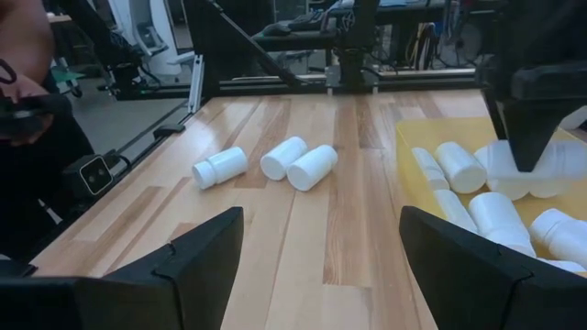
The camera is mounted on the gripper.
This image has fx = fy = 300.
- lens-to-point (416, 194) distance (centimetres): 32.9
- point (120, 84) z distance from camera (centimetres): 82.6
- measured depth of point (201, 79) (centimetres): 73.1
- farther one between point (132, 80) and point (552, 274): point (132, 80)
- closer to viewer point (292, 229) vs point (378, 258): point (378, 258)
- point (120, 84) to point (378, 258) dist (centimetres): 84.4
